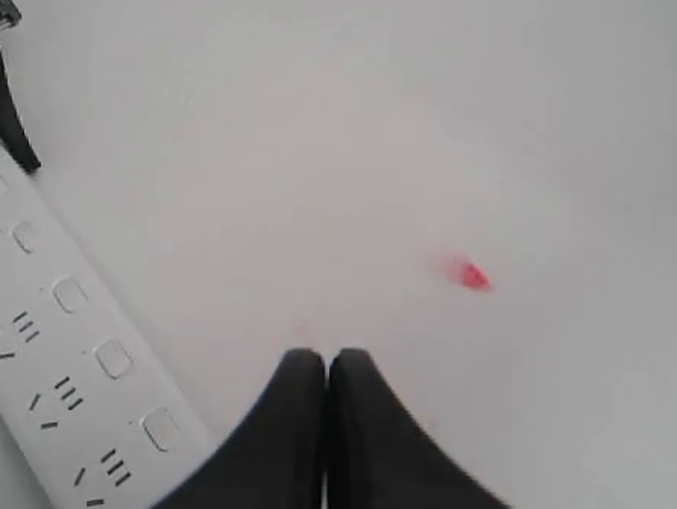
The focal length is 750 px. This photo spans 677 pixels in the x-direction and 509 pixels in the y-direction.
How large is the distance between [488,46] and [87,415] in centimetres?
29.9

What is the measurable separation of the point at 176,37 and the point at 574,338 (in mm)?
292

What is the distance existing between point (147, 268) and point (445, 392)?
0.166 meters

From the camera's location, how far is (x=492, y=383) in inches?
14.15

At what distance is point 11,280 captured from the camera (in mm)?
367

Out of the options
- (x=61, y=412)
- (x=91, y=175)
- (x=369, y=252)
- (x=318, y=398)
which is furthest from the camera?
(x=91, y=175)

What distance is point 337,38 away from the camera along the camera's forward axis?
45.3cm

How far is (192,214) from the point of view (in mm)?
407

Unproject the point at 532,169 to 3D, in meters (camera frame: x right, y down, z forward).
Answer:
(0.104, -0.046, 0.406)

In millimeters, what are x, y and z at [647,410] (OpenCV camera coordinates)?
(141, 71, 351)

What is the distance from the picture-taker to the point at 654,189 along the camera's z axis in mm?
397

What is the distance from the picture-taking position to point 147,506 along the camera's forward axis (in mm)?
319

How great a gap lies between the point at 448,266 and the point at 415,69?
127 mm

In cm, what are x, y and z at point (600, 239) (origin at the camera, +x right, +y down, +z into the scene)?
(13.3, -0.8, 38.7)

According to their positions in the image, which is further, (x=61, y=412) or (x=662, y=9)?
(x=662, y=9)

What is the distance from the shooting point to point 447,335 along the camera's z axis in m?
0.371

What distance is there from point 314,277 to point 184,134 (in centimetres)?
12.0

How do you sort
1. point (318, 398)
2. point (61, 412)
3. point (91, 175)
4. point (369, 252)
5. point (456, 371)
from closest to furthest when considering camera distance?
1. point (318, 398)
2. point (61, 412)
3. point (456, 371)
4. point (369, 252)
5. point (91, 175)

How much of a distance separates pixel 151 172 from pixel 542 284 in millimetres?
221

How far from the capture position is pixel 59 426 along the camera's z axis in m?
0.336

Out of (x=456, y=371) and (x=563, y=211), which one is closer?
(x=456, y=371)

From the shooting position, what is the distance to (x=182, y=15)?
46.8 centimetres

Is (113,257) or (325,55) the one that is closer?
(113,257)
